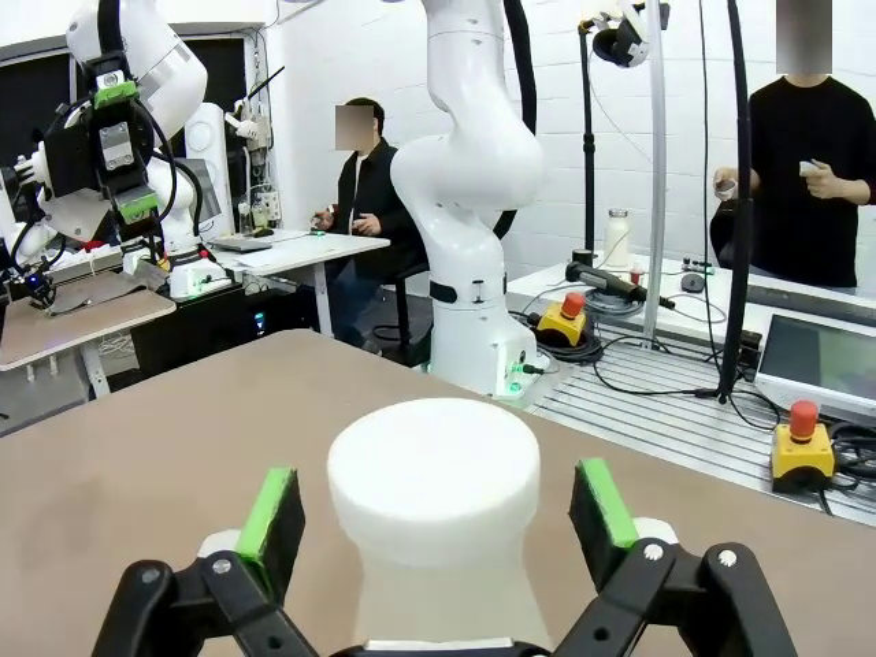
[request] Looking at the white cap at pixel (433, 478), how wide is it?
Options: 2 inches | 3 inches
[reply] 2 inches
